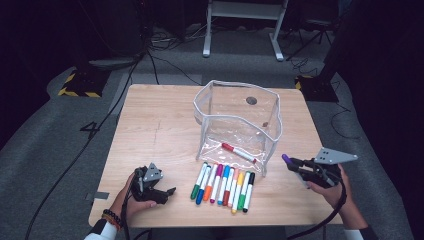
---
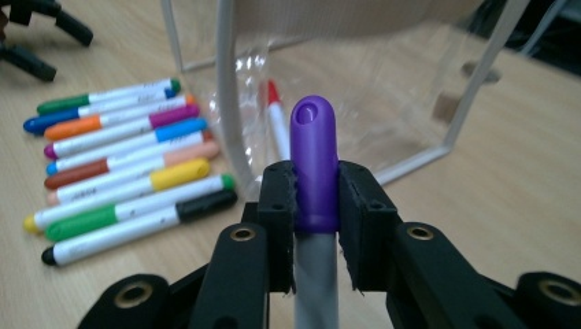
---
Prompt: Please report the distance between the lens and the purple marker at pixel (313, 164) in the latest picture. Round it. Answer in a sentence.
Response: The camera's distance to the purple marker at pixel (313, 164) in the latest picture comes out to 0.10 metres.

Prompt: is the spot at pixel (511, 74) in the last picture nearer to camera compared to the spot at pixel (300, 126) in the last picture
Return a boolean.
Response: False

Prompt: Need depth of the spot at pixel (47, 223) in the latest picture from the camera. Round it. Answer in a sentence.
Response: Seen from the camera, the spot at pixel (47, 223) in the latest picture lies at a depth of 0.21 metres.

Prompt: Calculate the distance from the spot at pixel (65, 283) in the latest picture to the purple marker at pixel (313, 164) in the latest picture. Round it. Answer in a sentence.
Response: A straight line from the spot at pixel (65, 283) in the latest picture to the purple marker at pixel (313, 164) in the latest picture would be 0.20 metres long.

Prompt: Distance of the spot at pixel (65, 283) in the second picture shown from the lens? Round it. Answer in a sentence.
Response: From the lens, the spot at pixel (65, 283) in the second picture shown is about 0.20 metres away.

